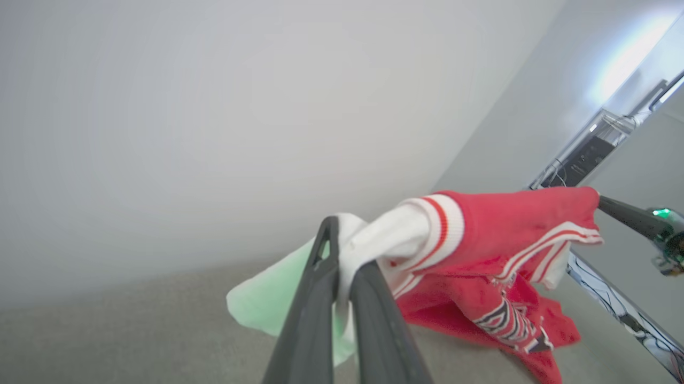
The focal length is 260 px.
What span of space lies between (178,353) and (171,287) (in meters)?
0.065

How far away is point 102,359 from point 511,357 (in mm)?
407

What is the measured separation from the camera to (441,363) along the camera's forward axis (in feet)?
0.919

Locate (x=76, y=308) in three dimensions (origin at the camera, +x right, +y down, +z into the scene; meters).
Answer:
(-0.216, 0.101, 0.204)

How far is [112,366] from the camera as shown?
18.2cm

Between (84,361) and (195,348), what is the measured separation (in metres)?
0.074

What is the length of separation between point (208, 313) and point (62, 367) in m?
0.102

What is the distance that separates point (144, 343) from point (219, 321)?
57 mm

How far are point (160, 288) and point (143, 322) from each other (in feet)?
0.115

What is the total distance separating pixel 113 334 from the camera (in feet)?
0.651

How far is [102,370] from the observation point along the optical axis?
6.99 inches

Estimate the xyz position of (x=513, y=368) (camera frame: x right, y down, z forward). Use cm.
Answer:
(20.3, 21.6, 29.8)

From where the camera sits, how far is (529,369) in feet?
0.993

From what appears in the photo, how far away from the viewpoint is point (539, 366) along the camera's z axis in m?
0.296

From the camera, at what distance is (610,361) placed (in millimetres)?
398

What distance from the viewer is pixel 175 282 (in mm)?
253

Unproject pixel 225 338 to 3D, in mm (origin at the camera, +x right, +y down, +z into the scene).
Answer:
(-100, 134, 226)

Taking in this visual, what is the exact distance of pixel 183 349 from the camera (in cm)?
20.8
